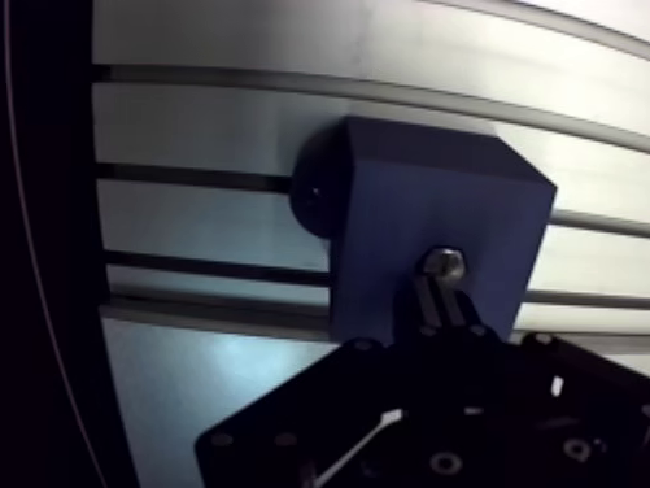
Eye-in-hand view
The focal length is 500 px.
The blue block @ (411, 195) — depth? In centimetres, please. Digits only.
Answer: 16.7
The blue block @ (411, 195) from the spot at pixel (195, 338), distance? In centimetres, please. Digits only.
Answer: 15.6
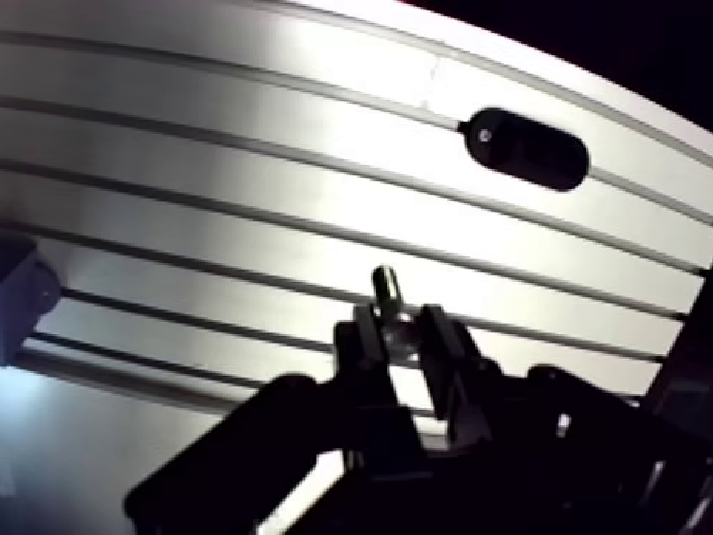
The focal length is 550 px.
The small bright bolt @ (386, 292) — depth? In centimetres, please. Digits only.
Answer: 19.3
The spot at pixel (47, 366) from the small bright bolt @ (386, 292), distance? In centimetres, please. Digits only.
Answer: 37.2
